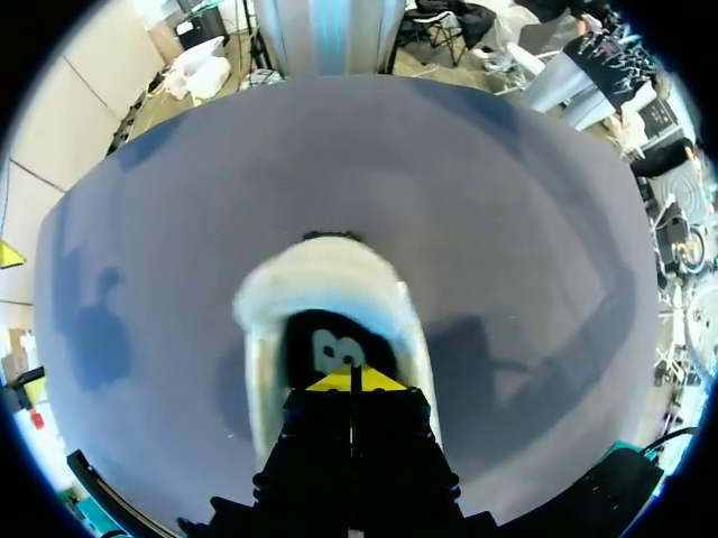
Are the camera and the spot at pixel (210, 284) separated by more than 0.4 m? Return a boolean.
false
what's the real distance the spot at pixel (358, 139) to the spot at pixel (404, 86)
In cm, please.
Somewhere around 10.5 cm.
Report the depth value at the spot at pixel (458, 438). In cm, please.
I'd say 15.7 cm.
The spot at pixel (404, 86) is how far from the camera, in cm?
The depth is 20.2 cm.
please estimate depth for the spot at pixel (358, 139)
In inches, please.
About 7.4 in from the camera.
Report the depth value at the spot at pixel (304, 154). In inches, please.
Approximately 7.2 in.
